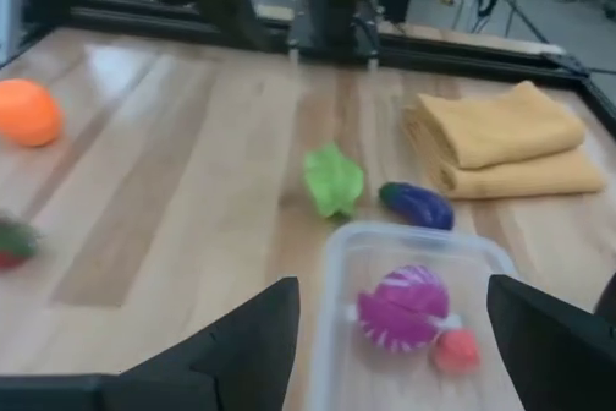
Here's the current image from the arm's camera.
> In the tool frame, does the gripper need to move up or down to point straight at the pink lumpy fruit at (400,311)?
down
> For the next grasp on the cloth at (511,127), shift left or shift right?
right
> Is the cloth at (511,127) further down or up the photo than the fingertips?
Up.
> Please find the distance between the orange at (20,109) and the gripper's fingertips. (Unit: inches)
15.0
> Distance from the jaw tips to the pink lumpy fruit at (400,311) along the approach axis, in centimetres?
11.3
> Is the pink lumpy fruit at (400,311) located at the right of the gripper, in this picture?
Yes.
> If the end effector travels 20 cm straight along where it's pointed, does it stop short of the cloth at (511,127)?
Yes.
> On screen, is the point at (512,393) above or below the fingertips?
Below.
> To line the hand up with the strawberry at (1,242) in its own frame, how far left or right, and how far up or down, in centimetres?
23.9 left, then 4.5 down
